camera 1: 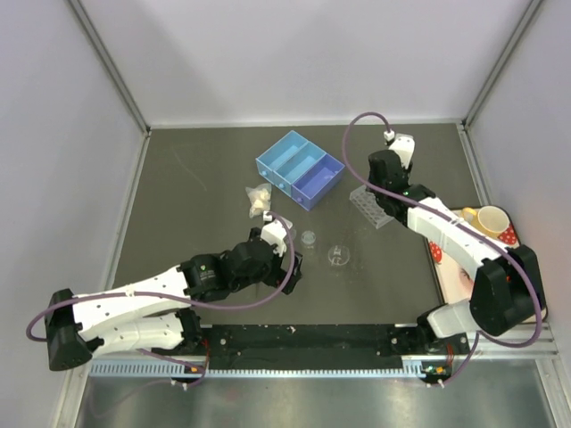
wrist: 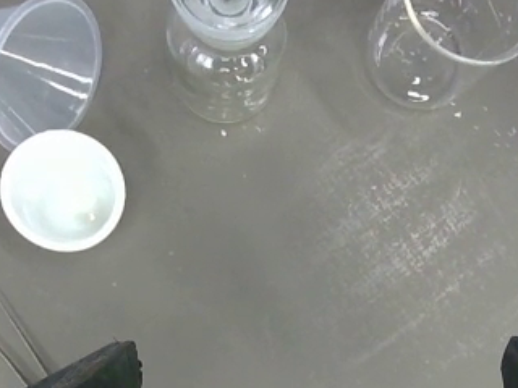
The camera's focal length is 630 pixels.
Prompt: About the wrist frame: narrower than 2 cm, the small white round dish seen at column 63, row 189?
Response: No

